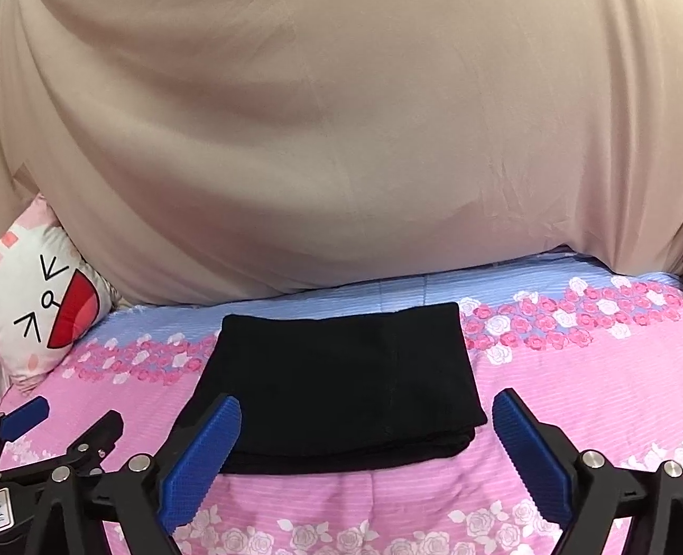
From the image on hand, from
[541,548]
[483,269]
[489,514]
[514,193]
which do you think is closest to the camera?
[541,548]

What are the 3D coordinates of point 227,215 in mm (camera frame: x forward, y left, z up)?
(405, 148, 81)

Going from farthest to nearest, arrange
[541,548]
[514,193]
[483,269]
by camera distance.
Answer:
[483,269]
[514,193]
[541,548]

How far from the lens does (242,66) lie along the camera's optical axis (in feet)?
0.963

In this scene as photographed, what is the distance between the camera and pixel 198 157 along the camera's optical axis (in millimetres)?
358

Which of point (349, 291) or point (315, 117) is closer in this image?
point (315, 117)

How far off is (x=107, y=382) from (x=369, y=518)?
479 mm

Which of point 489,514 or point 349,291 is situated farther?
point 349,291

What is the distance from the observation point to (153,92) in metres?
0.317

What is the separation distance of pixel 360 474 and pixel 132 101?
0.505 metres

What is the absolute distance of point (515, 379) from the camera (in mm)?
292

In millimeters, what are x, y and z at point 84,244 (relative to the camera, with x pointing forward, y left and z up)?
(553, 563, 83)

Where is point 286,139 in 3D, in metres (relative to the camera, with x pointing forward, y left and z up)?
(0.339, 0.062, 0.153)

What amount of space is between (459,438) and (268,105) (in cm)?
37.2

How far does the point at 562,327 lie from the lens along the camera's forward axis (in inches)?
13.07

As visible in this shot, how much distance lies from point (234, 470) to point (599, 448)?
332 mm

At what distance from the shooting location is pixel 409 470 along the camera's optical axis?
23.6 cm

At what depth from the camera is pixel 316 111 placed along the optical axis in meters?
0.317

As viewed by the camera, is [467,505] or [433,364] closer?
[467,505]

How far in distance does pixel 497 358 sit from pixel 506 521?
0.187 meters

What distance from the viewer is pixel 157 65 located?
11.62 inches

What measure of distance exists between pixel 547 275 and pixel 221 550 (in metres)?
0.521

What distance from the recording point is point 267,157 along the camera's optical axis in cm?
35.1
